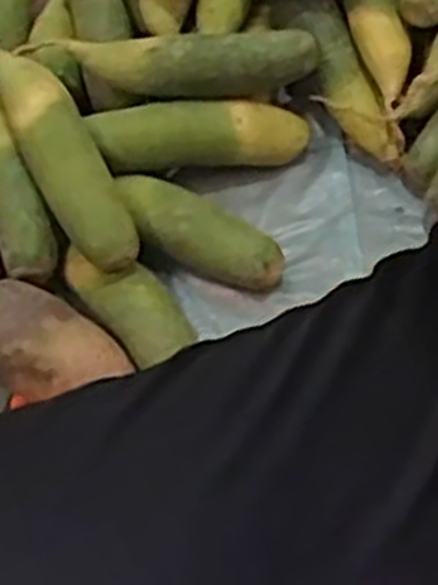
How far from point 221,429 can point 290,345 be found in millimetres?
58

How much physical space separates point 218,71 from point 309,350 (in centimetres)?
52.2

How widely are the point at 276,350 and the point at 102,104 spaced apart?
573 millimetres

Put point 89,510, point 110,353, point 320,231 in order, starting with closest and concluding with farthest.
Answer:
1. point 89,510
2. point 110,353
3. point 320,231

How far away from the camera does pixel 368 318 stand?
39.8 cm

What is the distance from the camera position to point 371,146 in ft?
2.910

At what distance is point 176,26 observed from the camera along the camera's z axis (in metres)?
0.920

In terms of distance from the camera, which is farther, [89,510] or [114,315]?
[114,315]

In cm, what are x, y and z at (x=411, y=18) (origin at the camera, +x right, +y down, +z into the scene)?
(17.0, -24.1, 86.0)

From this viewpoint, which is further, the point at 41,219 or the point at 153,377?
the point at 41,219

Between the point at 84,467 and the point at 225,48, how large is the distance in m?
0.595

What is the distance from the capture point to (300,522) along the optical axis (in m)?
0.335

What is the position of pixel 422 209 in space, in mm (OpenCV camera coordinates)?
(181, -74, 879)

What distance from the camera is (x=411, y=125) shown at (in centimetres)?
88.3

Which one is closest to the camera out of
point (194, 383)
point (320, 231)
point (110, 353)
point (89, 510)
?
point (89, 510)

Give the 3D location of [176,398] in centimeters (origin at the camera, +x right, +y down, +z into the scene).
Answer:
(-1.5, 3.6, 34.6)

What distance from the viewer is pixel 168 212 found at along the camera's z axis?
838mm

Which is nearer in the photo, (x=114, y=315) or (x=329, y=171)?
(x=114, y=315)

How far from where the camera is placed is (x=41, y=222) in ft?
2.674

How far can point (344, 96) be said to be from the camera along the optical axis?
88.9 cm

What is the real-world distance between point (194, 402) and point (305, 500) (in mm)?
50

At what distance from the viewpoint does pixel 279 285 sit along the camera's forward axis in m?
0.836
